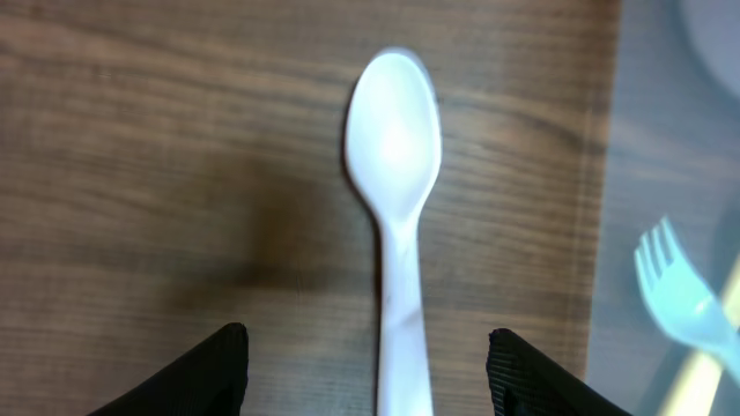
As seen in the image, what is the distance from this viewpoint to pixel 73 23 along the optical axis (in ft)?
0.399

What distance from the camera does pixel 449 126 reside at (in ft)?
0.456

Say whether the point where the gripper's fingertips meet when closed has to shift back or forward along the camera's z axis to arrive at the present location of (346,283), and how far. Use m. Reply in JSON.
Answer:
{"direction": "forward", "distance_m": 0.039}

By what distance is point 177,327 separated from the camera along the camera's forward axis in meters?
0.127

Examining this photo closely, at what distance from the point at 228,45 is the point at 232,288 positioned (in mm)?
84

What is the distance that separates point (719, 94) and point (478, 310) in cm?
13.4

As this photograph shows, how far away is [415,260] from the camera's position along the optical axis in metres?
0.133

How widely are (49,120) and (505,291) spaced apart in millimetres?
169

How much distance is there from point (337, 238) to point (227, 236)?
0.038 metres

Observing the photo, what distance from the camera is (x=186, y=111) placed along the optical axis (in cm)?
12.7

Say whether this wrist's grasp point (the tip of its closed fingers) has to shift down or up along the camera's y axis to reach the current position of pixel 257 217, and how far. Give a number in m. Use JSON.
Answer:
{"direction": "up", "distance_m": 0.031}

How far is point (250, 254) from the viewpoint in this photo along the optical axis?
0.427ft

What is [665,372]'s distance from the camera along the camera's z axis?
15.2cm

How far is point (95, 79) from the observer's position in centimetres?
12.3

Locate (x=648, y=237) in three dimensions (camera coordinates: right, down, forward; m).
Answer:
(0.112, 0.012, 0.150)

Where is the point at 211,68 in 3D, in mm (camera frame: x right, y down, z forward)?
(-55, -48, 127)

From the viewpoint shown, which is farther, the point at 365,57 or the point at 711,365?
the point at 711,365

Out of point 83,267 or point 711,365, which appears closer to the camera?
point 83,267

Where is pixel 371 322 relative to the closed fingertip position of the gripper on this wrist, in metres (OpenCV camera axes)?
(0.001, 0.008, 0.041)

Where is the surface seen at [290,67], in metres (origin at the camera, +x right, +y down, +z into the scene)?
(-0.028, -0.049, 0.131)

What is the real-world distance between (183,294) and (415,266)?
0.264ft

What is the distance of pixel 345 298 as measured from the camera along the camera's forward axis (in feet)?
0.442

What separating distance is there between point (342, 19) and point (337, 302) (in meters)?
0.101

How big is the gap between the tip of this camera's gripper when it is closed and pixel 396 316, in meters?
0.037
